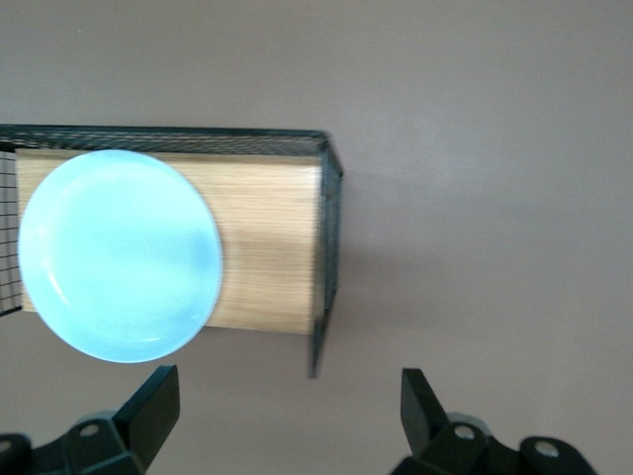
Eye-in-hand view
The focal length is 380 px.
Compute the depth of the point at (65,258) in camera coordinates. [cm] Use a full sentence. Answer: From the viewpoint of this photo, the point at (65,258) is 34.7 cm away.
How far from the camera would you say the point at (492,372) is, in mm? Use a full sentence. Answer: The distance between the lens and the point at (492,372) is 477 mm.
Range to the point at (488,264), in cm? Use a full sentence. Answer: In this image, the depth of the point at (488,264) is roughly 46.4 cm.
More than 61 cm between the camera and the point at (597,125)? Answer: no
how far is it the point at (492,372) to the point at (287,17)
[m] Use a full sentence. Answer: The straight-line distance between the point at (492,372) and the point at (287,17) is 0.506 m.
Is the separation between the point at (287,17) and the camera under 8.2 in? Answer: no
